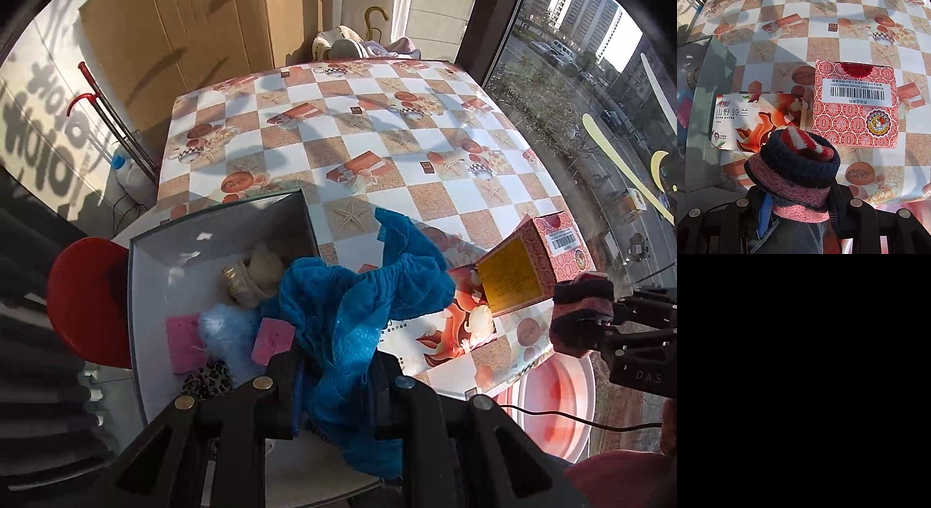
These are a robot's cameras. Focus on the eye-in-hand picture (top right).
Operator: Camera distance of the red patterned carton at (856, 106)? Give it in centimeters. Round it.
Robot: roughly 13 centimeters
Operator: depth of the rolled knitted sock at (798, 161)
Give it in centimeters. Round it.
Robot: roughly 8 centimeters
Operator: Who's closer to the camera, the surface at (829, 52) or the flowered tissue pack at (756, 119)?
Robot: the flowered tissue pack at (756, 119)
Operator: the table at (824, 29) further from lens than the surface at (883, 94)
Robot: yes
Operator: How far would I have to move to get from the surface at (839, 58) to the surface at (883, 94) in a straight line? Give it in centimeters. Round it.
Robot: roughly 20 centimeters
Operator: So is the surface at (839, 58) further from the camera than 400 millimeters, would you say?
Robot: no
